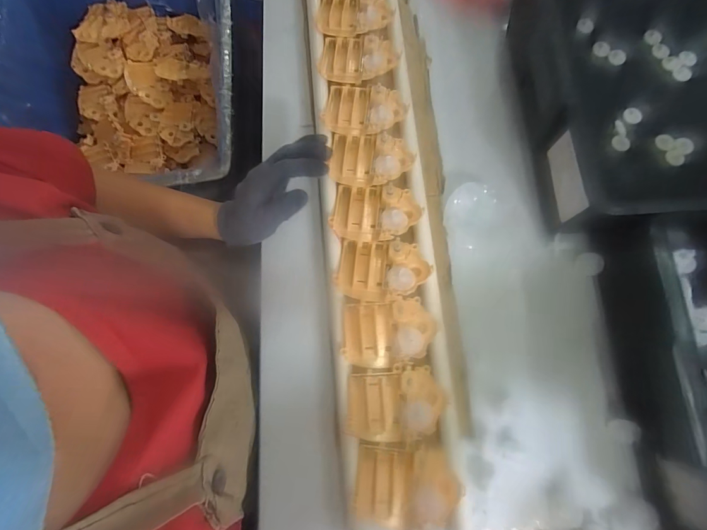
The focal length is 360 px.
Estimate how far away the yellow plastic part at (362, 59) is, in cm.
46.4
